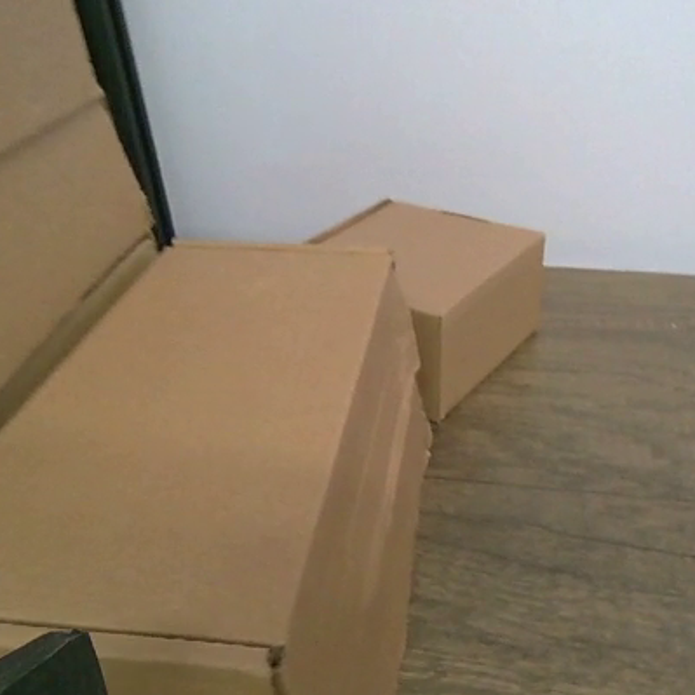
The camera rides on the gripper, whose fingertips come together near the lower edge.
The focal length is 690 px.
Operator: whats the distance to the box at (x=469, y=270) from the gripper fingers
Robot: Something like 271 millimeters.
